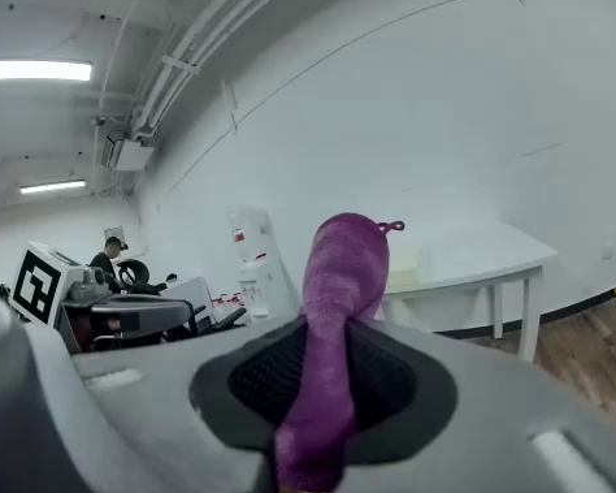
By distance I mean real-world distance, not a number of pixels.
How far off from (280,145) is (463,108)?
1.358 m

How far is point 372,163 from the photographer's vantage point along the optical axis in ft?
3.818

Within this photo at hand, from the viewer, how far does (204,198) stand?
2.217m

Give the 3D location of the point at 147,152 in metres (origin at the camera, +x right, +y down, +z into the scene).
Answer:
(-2.664, -1.438, 2.494)

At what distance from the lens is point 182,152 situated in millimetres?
2335

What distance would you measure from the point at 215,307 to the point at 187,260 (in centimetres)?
112.7

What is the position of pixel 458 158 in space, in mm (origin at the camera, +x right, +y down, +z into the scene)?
(878, -495, 889)

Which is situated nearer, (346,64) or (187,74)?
(346,64)

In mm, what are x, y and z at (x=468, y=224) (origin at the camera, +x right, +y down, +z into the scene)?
(954, -107, 956)

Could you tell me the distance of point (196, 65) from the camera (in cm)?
130.5

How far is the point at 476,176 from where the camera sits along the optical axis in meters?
0.863

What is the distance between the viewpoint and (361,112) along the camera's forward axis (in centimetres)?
109.8

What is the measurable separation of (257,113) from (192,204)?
1.537m

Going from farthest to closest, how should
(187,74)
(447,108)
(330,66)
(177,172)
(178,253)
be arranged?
1. (178,253)
2. (177,172)
3. (187,74)
4. (330,66)
5. (447,108)

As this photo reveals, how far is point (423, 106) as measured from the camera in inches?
35.36

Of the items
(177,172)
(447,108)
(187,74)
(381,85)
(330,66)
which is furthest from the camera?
(177,172)

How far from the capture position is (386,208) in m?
1.195

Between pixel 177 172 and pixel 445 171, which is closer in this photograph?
pixel 445 171

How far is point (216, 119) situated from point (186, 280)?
2.183 m

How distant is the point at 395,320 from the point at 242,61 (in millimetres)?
2830

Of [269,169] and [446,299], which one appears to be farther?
[269,169]

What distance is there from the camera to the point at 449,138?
88.2cm

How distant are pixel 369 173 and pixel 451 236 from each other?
2.153ft
